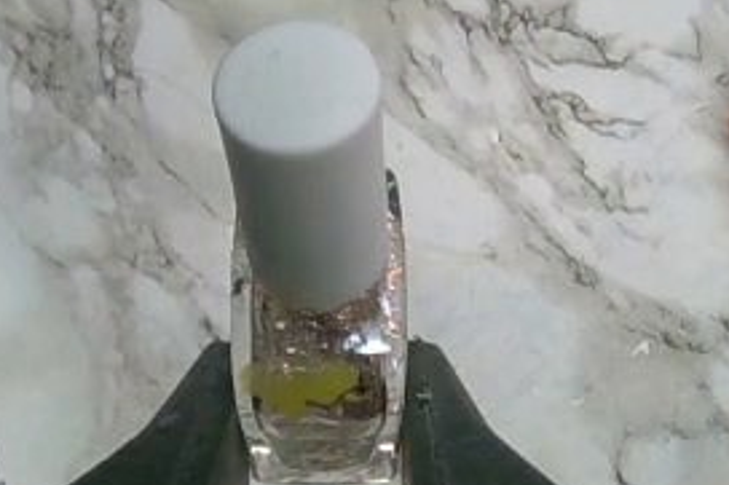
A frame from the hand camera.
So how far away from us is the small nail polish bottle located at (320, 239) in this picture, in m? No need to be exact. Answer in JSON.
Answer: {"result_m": 0.11}
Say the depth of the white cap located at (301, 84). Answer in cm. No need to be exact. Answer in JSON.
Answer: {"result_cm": 10}
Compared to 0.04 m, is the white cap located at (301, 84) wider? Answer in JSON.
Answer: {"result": false}
